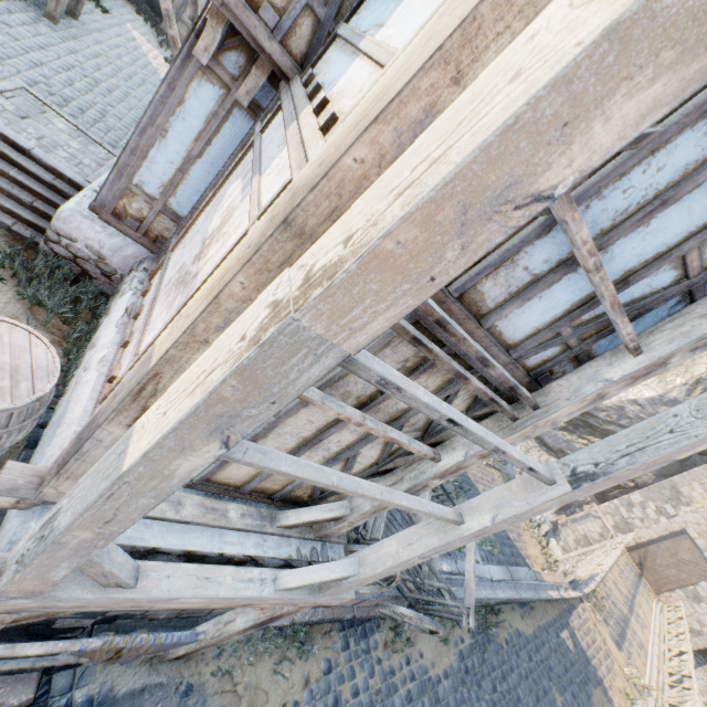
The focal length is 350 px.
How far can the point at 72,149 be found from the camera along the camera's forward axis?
5.51 meters

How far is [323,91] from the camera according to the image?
8.84 feet

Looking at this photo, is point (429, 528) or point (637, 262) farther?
point (429, 528)

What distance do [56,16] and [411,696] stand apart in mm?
17558

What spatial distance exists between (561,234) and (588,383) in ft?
4.63

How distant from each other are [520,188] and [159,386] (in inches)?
76.5

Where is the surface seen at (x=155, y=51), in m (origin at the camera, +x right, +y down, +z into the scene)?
(-7.38, -11.25, 13.16)

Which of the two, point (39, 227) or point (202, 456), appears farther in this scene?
point (39, 227)

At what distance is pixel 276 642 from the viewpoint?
20.5 feet

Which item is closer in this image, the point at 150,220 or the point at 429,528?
the point at 429,528

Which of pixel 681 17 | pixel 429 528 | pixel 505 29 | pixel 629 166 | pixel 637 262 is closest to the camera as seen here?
pixel 681 17

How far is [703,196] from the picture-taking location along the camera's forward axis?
84.3 inches

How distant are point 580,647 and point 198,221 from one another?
627 inches

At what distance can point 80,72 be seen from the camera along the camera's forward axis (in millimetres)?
8422

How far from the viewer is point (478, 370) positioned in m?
2.94

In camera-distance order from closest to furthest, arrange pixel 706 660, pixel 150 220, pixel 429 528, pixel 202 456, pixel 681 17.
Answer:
pixel 681 17 → pixel 202 456 → pixel 429 528 → pixel 150 220 → pixel 706 660

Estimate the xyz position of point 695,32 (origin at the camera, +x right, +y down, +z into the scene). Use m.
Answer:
(0.66, -0.62, 0.68)

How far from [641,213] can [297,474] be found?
8.29 feet

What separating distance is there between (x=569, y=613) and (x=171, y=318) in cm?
1572

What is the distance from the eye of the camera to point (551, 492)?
9.11 ft

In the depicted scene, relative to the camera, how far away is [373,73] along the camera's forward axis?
6.73ft

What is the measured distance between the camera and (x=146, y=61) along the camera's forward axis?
11945 mm

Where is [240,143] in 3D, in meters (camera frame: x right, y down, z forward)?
(-1.35, -2.50, 4.20)
